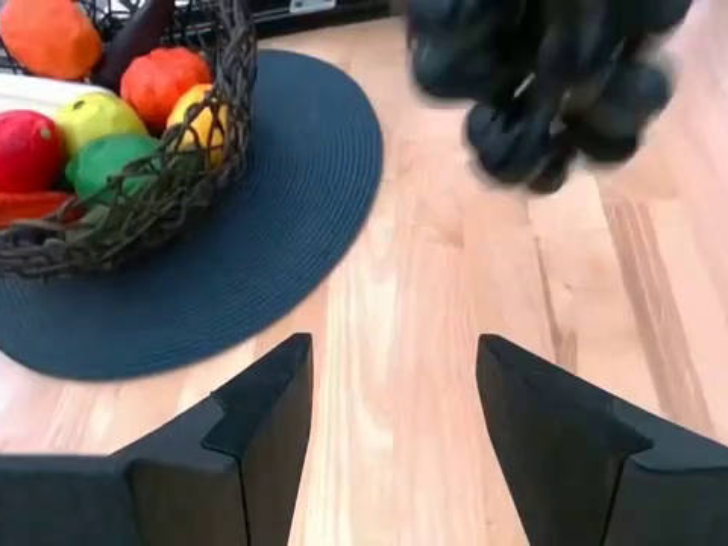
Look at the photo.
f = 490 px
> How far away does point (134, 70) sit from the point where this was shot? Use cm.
41.3 cm
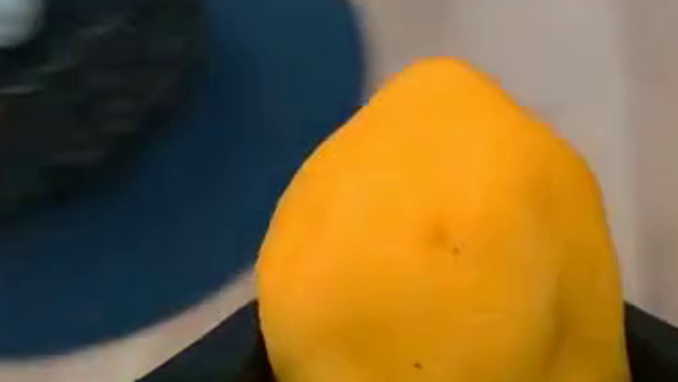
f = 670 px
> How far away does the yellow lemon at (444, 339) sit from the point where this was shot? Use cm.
7.7 cm
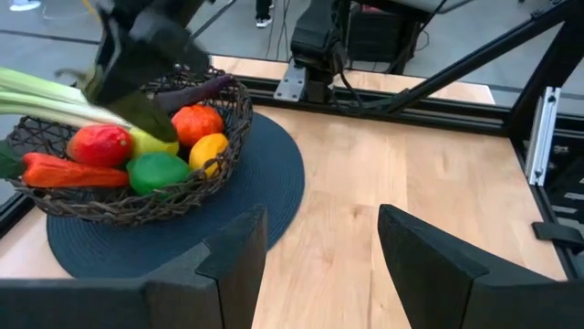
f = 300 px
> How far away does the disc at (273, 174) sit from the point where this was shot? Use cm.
46.5 cm
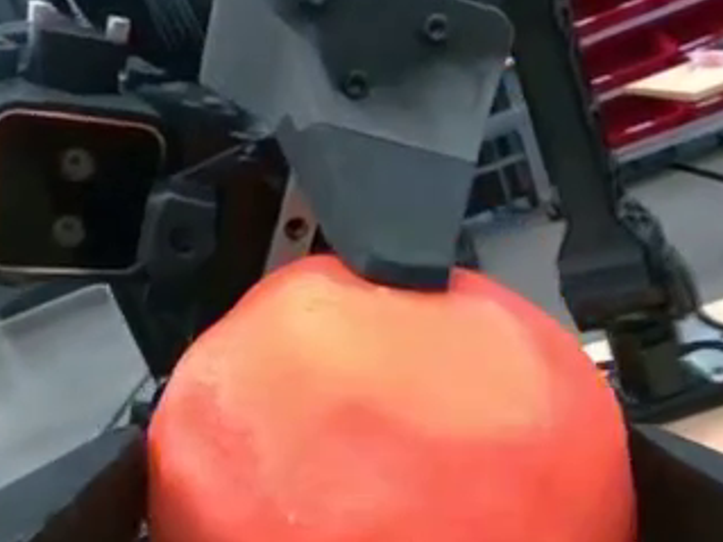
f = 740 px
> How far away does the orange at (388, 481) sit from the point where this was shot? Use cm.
8.3 cm
